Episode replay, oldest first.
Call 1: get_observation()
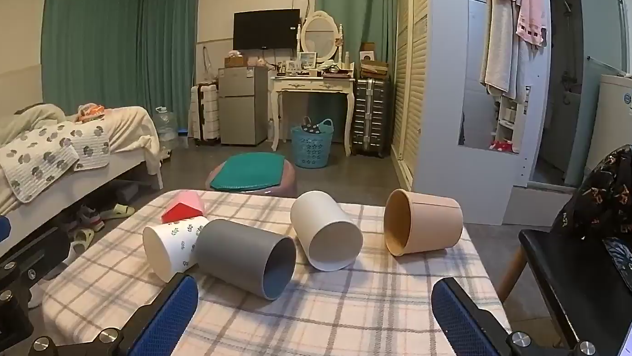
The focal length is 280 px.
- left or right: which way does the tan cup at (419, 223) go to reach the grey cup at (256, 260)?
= left
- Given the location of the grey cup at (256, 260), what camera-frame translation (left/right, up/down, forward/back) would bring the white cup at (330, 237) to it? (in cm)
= left 7.3 / down 1.4 / back 5.7
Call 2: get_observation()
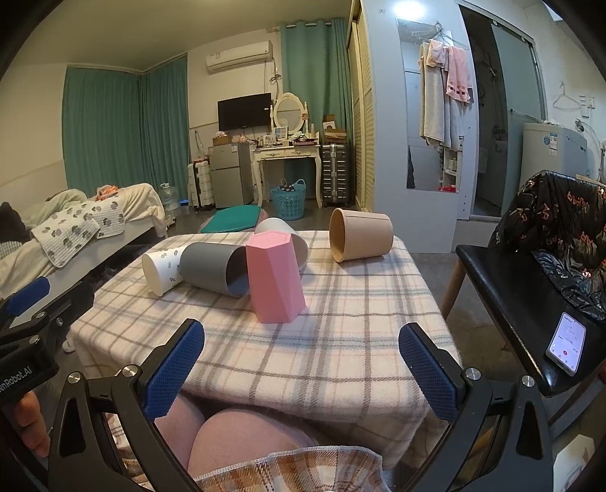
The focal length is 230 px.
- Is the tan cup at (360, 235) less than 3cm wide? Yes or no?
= No
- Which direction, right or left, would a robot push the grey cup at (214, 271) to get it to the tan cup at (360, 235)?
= right
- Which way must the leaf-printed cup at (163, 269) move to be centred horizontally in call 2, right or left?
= right
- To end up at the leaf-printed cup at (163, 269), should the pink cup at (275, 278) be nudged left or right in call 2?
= left
